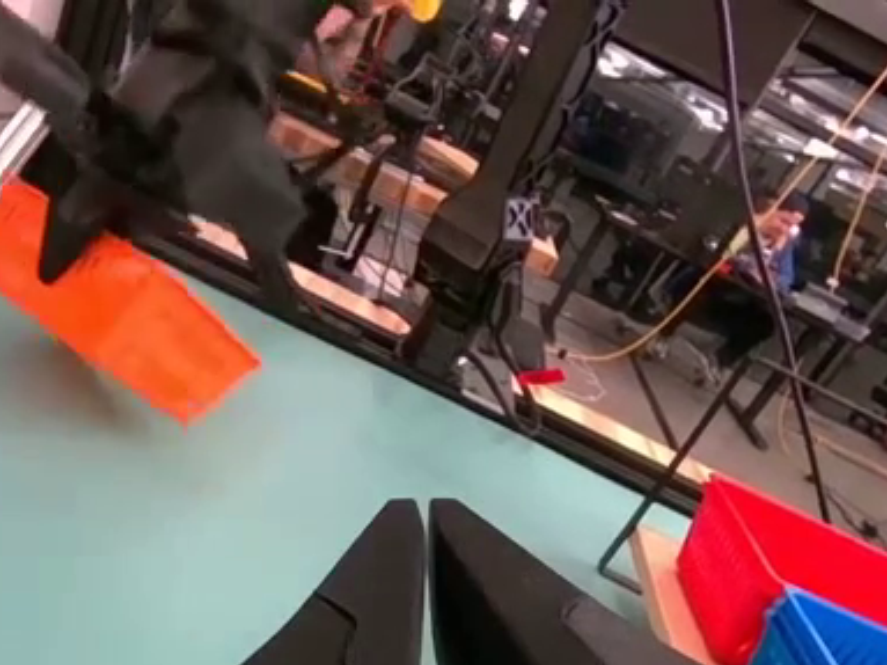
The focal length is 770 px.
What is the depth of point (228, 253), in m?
0.65
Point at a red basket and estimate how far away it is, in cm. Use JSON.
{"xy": [797, 543], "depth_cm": 45.8}
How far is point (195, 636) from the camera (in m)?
0.32
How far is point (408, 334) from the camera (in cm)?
64.3
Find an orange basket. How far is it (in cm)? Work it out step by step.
Location: (119, 309)
Endpoints: (78, 354), (146, 255)
Size in the image = √((146 − 78)² + (354 − 255)²) = 120 px
Physical size ≈ 6.2 cm
Depth = focal length × physical size / size in the image = 770 × 6.2 / 120 = 39.8 cm
